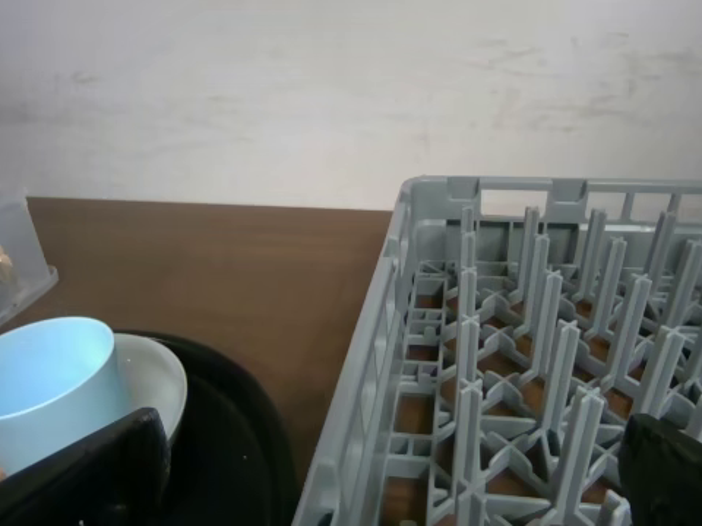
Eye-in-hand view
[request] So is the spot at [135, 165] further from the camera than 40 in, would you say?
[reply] no
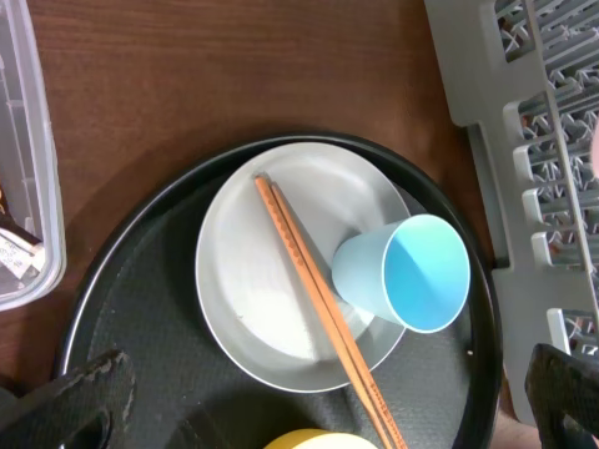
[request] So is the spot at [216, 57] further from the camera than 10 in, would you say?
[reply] yes
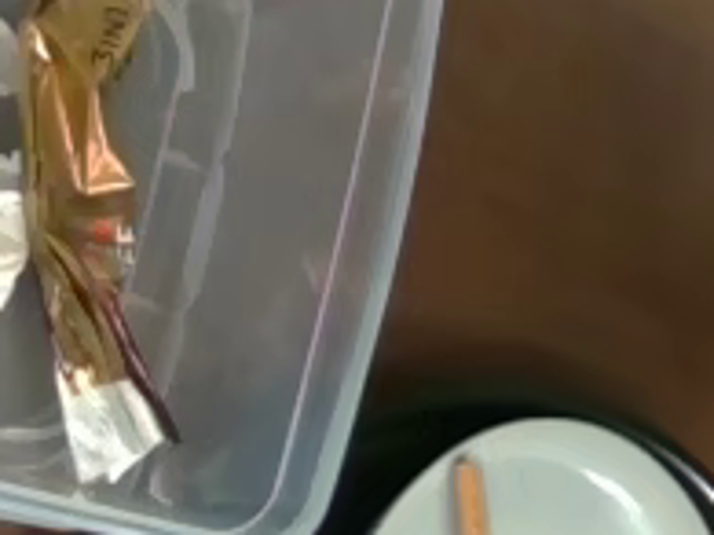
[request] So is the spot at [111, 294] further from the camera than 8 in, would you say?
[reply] yes
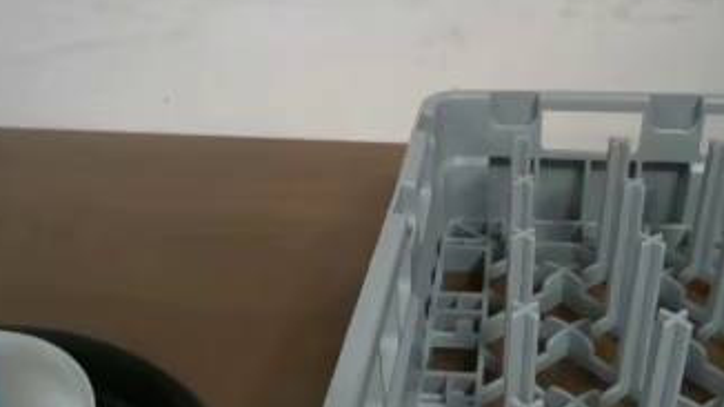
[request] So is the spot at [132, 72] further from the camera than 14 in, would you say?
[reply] yes
